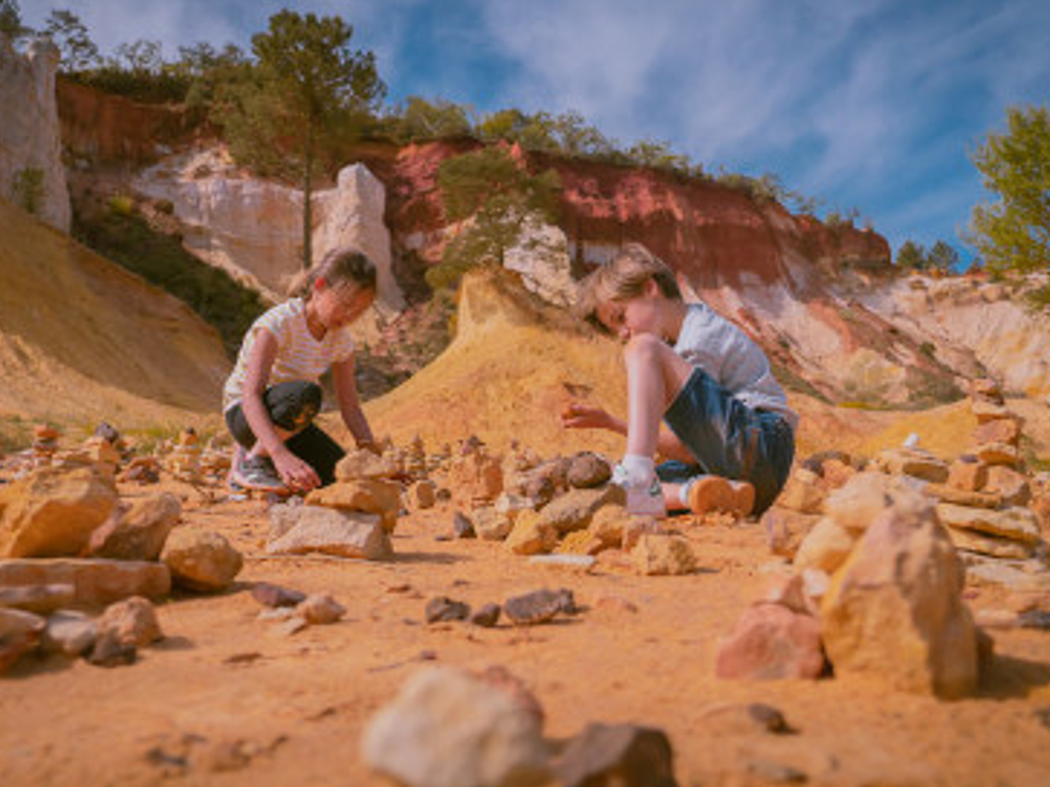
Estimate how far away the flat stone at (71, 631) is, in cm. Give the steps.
Edge pixels: (43, 632), (98, 632)
Physical size ≈ 12.7 cm
Size in the image = 98 − 43 = 55 px
Focal length ≈ 750 px
Depth = focal length × physical size ÷ size in the image = 750 × 12.7 ÷ 55 = 173.2 cm
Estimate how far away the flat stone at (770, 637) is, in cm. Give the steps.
Edge pixels: (715, 658), (826, 659)
Physical size ≈ 22.5 cm
Size in the image = √((826 − 715)² + (659 − 658)²) = 111 px
Depth = focal length × physical size ÷ size in the image = 750 × 22.5 ÷ 111 = 152.0 cm
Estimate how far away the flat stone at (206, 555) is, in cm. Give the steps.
Edge pixels: (159, 559), (243, 559)
Physical size ≈ 26.5 cm
Size in the image = 243 − 159 = 84 px
Depth = focal length × physical size ÷ size in the image = 750 × 26.5 ÷ 84 = 236.6 cm
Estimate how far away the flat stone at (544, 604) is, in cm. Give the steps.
Edge pixels: (501, 613), (576, 599)
Physical size ≈ 20.6 cm
Size in the image = √((576 − 501)² + (613 − 599)²) = 76 px
Depth = focal length × physical size ÷ size in the image = 750 × 20.6 ÷ 76 = 203.3 cm
